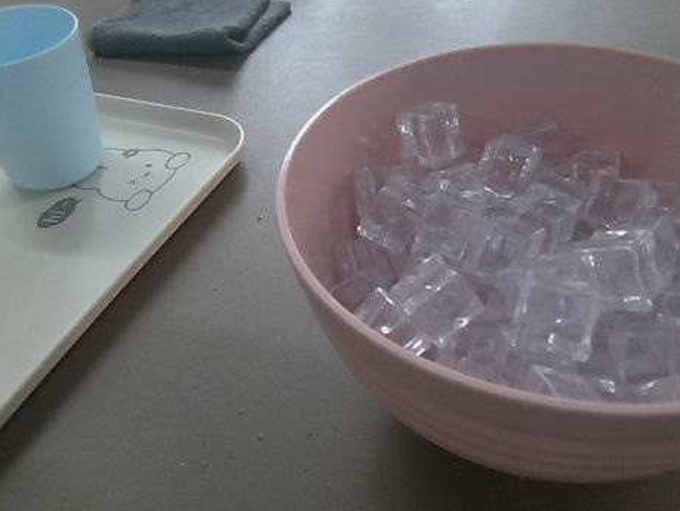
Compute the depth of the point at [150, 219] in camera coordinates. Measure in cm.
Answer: 38.4 cm
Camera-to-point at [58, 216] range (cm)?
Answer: 39.2 cm
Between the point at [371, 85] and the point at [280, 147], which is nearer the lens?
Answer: the point at [371, 85]
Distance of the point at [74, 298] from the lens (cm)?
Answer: 34.3 cm
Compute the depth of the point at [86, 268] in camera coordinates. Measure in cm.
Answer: 35.9 cm
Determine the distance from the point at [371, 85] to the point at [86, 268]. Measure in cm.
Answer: 17.6 cm
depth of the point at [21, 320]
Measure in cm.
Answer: 33.4 cm
